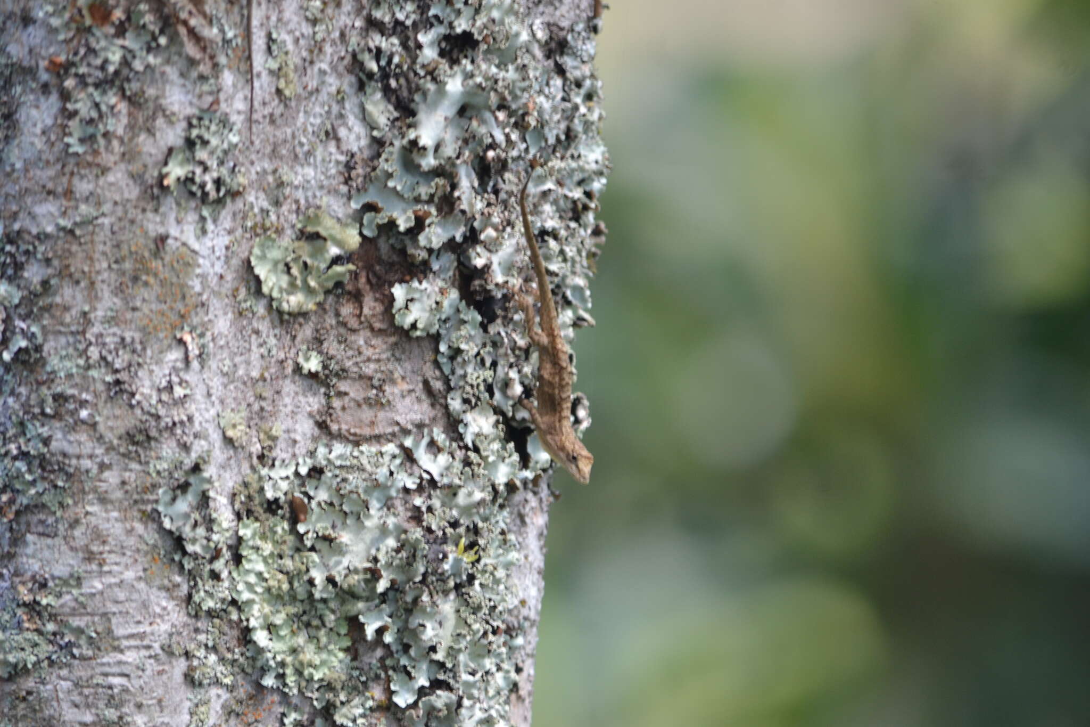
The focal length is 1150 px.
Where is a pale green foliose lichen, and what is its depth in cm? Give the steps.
Location: (304, 263)
Opposite edges: (264, 293), (353, 226)
Size in the image = √((353 - 264)² + (293 - 226)²) = 111 px
Physical size ≈ 4.1 cm
Distance = focal length · physical size / size in the image = 1150 · 4.1 / 111 = 42.5 cm
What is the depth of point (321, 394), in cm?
43.4
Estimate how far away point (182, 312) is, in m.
0.402
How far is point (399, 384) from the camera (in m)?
0.447
